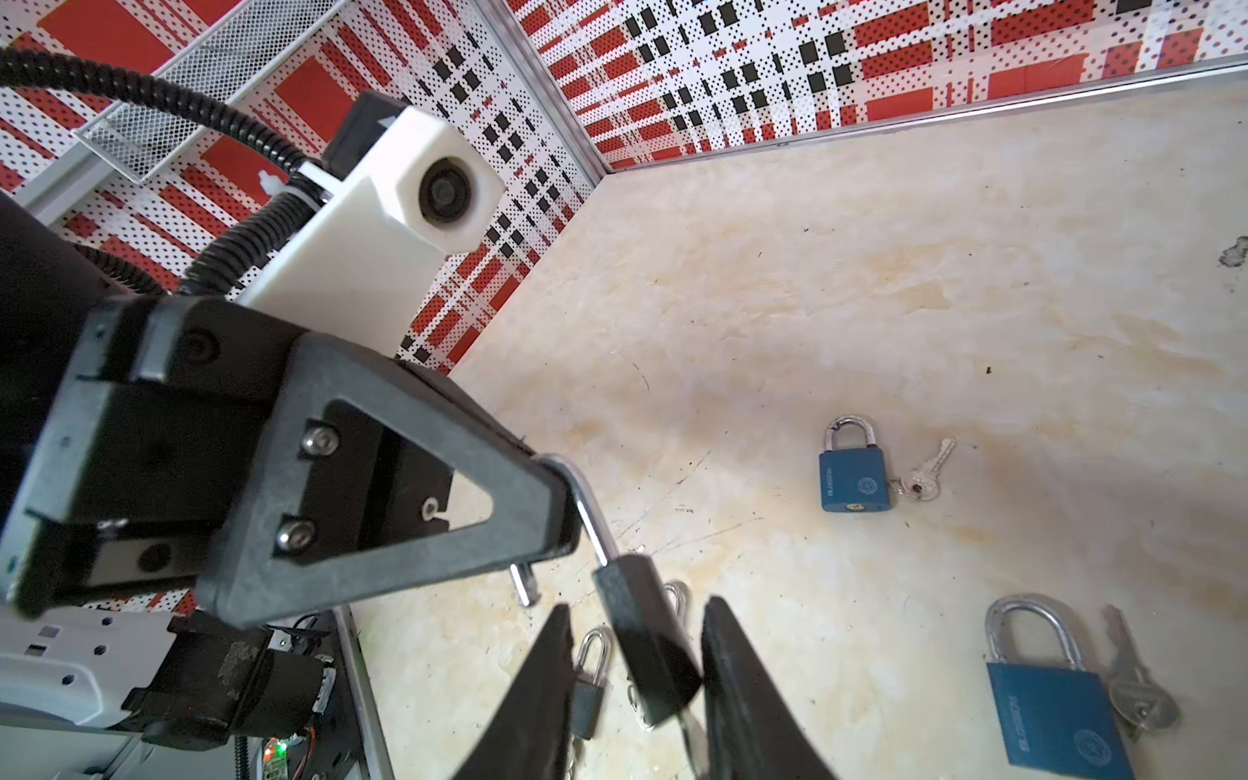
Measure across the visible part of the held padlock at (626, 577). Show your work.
Actual size ~ 1.3 cm
Opposite edges: (596, 590), (654, 566)
Apparent size = sqrt((654 - 596)**2 + (590 - 566)**2) = 63 px
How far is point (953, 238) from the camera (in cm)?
33.9
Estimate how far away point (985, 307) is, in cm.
29.7
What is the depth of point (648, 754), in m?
0.26
